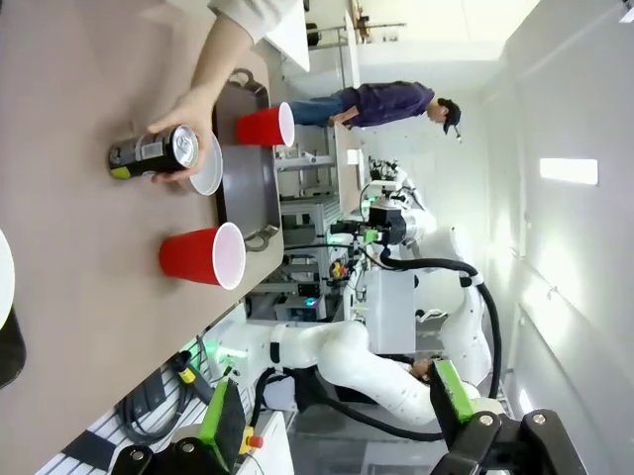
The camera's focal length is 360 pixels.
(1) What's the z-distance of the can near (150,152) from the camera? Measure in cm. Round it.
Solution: 37 cm.
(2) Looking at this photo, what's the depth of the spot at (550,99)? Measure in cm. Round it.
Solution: 255 cm.
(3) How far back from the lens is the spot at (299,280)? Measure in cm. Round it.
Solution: 250 cm.
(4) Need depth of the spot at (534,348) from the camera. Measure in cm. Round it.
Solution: 298 cm.
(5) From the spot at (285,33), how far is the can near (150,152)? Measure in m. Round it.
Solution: 0.97 m.
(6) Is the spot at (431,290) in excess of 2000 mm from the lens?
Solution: Yep.
